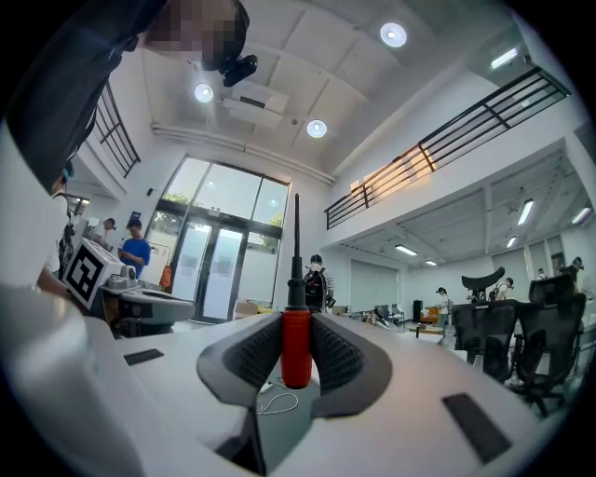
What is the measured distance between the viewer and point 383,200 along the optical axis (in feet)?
7.779

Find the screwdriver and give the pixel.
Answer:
[295, 349]

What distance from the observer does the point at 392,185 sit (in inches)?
92.99

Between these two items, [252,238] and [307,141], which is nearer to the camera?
[252,238]

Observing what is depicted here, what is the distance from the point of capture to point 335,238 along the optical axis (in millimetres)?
3545

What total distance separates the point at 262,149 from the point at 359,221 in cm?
347.3

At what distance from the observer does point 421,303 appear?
4.881 m

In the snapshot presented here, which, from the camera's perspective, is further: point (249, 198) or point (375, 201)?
point (249, 198)

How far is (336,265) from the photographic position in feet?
13.827

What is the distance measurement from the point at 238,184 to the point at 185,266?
2.693 meters

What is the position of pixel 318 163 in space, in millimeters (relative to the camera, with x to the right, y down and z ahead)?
(769, -2925, 4784)

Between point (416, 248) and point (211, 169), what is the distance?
6.957 metres

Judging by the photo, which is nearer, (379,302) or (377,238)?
(377,238)

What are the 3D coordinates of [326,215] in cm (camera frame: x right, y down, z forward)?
(91.2, -86.1, 445.0)

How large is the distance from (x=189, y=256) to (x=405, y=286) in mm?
8309

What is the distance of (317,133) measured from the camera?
3168 millimetres

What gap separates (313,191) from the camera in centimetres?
448.4

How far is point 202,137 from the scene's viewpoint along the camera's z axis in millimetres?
3154
